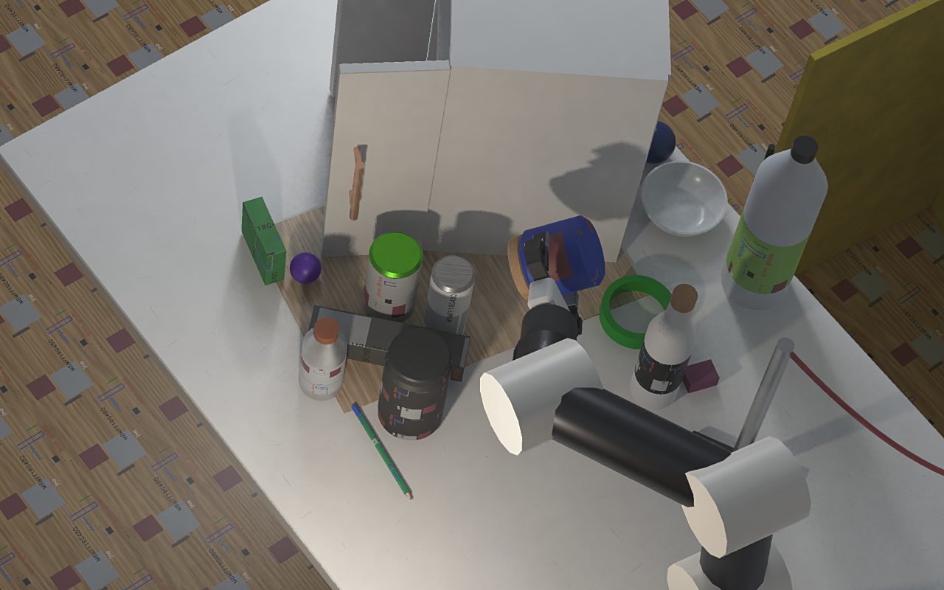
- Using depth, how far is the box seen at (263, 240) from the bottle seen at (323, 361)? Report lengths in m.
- About 0.20 meters.
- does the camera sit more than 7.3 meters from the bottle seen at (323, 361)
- Nope.
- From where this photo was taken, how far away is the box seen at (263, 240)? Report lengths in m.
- About 3.20 meters.
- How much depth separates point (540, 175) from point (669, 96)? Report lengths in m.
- About 1.45 meters.
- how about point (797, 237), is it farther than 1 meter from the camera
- Yep.
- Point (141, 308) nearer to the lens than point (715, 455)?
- Nope.
